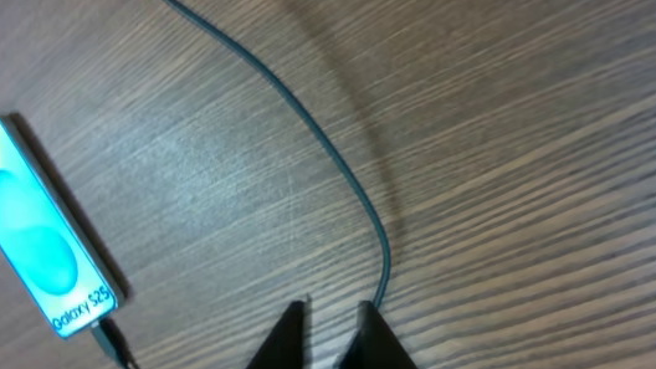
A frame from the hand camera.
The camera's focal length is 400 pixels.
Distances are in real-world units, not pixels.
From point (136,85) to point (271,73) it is 84 mm.
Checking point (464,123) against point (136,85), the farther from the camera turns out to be point (136,85).
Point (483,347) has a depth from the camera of 204 mm.
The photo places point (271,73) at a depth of 203 mm.
